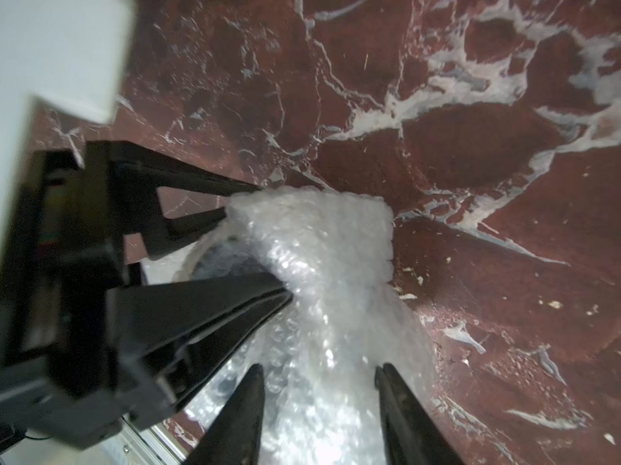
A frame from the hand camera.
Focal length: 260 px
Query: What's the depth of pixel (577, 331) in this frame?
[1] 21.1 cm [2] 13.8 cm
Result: [2] 13.8 cm
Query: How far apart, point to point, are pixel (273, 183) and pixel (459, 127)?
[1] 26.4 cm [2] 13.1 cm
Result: [2] 13.1 cm
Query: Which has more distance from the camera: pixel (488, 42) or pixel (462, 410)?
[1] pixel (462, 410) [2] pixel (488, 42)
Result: [1] pixel (462, 410)
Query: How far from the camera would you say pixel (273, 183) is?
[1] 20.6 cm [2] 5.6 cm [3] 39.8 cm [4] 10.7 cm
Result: [1] 20.6 cm
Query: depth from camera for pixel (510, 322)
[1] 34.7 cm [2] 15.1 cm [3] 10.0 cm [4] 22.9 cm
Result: [2] 15.1 cm
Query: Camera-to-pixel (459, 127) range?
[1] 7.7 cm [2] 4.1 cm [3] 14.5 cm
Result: [3] 14.5 cm
